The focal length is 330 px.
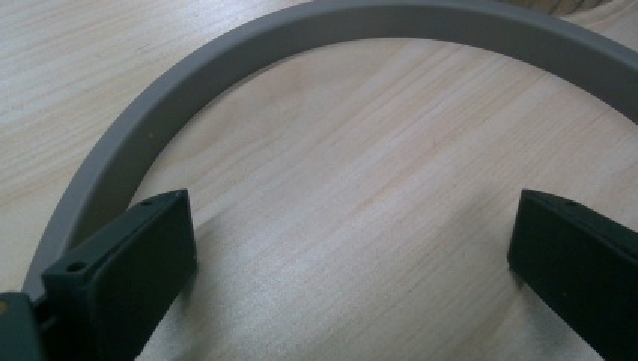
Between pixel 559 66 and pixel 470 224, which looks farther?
pixel 559 66

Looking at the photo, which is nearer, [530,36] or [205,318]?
[205,318]

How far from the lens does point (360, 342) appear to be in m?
0.09

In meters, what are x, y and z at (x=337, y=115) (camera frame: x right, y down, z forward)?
(0.007, -0.024, 0.122)

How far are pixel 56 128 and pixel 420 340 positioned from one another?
5.58 inches

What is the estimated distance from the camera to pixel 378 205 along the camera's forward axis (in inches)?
4.14

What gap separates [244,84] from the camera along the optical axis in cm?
12.8

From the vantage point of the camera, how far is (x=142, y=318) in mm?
65

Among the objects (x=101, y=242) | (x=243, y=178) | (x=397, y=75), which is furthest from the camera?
(x=397, y=75)

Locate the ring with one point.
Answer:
(301, 33)

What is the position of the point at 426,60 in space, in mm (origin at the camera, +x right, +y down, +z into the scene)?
(44, -50, 135)

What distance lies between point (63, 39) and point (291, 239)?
134 millimetres

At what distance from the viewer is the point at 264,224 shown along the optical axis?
0.10 metres

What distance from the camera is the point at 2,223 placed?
0.335 ft

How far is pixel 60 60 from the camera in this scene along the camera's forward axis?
13.4 cm

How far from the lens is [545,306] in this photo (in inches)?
3.60

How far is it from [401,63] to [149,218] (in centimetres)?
11.0

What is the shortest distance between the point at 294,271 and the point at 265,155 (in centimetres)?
4.1
